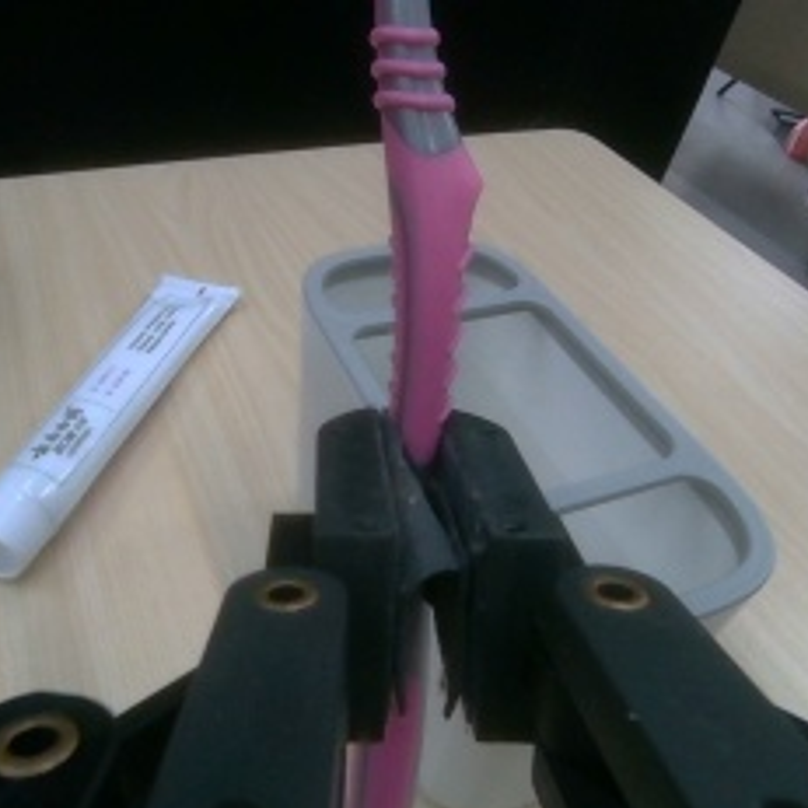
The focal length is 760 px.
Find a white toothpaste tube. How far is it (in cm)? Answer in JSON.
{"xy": [22, 508], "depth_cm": 26.9}
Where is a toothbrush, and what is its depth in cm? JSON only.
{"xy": [431, 166], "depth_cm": 8.4}
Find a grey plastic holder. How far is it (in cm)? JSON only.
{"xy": [652, 505], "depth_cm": 20.0}
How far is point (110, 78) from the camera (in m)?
0.770
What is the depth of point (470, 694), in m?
0.079
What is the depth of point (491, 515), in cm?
7.8
